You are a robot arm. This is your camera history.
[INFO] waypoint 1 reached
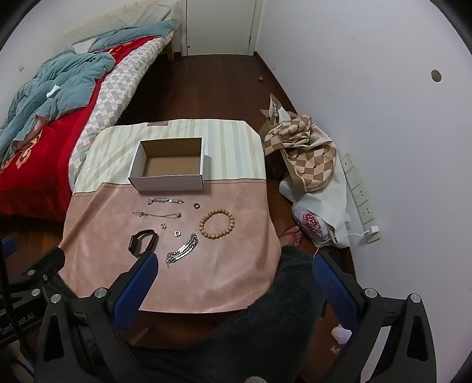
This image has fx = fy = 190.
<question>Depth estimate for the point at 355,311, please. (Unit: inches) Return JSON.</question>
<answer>{"answer_in": 2.2}</answer>
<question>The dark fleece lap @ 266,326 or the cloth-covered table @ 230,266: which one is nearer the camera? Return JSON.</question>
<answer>{"answer": "dark fleece lap"}</answer>
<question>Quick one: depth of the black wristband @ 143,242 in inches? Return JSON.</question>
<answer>{"answer_in": 15.3}</answer>
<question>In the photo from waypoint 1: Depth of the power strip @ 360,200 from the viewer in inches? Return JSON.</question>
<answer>{"answer_in": 28.8}</answer>
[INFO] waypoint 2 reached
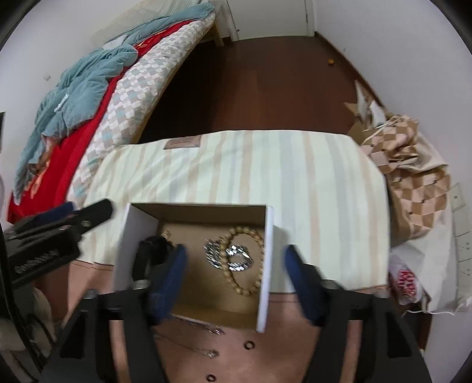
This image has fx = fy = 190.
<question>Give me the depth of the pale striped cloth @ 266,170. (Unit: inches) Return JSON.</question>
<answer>{"answer_in": 10.7}</answer>
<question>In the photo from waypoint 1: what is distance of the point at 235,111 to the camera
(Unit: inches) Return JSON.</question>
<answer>{"answer_in": 52.8}</answer>
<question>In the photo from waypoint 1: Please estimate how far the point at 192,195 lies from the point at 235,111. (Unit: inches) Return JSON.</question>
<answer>{"answer_in": 42.8}</answer>
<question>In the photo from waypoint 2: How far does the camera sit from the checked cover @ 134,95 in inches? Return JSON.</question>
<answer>{"answer_in": 19.7}</answer>
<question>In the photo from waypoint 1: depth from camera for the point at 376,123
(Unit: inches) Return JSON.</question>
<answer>{"answer_in": 22.9}</answer>
